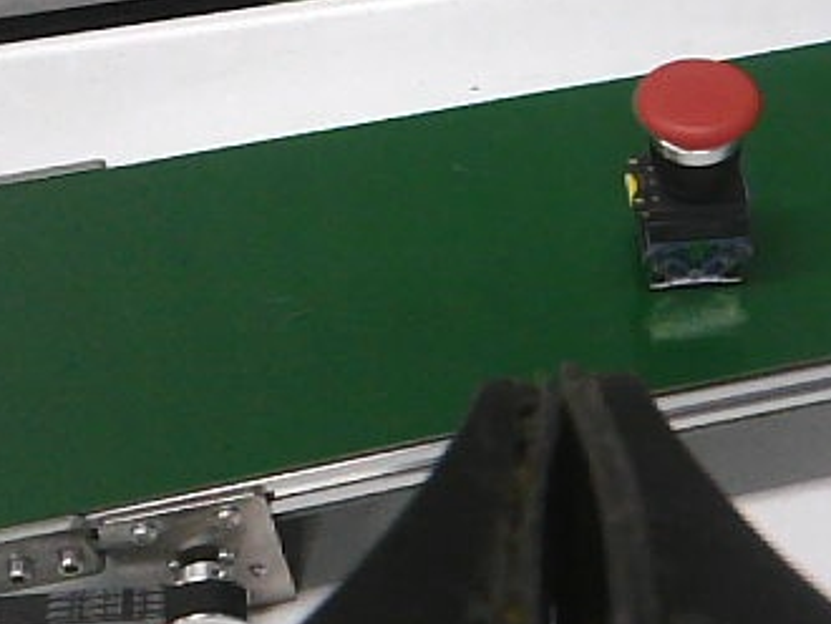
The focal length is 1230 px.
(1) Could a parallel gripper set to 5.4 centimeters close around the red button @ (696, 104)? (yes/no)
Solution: yes
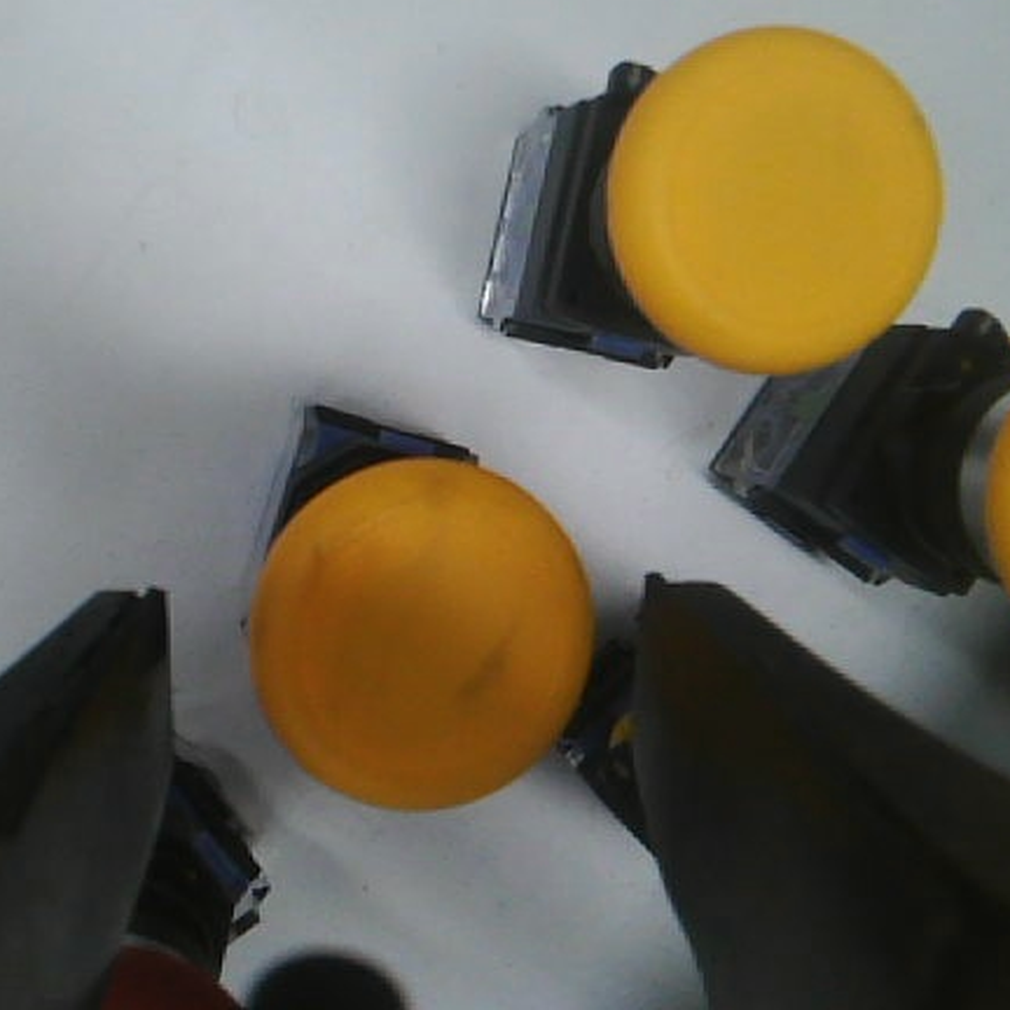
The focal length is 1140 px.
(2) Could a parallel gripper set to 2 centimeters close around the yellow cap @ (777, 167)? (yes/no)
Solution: no
